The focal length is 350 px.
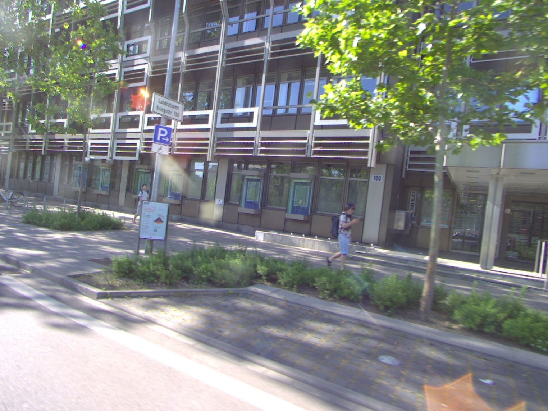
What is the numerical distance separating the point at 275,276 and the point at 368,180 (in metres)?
7.75

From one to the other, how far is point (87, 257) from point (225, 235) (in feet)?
25.7

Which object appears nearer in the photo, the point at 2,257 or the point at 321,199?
the point at 2,257

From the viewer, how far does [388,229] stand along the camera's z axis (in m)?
14.1

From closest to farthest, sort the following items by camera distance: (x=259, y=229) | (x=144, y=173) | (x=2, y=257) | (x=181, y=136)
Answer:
(x=2, y=257)
(x=259, y=229)
(x=181, y=136)
(x=144, y=173)

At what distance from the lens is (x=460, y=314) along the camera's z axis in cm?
555

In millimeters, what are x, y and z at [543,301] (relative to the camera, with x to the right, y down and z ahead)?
(5988, 2058, 8262)

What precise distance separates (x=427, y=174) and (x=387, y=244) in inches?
153

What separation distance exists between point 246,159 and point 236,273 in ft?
35.4

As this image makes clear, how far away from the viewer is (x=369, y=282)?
676 cm

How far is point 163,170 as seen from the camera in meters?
20.2

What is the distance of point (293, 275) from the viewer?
22.4 ft

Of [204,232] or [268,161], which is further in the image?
[268,161]

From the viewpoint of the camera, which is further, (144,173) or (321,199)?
(144,173)

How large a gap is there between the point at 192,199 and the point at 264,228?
474 cm

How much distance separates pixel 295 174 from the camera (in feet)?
49.9

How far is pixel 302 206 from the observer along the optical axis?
15497 mm

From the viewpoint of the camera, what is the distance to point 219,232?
16.1 m

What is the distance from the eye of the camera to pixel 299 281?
267 inches

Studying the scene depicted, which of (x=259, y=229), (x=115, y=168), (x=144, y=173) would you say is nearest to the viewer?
(x=259, y=229)

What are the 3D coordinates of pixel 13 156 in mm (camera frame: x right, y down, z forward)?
(-21704, -3931, 28416)

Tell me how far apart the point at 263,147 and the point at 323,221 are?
4389mm

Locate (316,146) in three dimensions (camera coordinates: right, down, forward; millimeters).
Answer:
(1792, -2421, 15304)
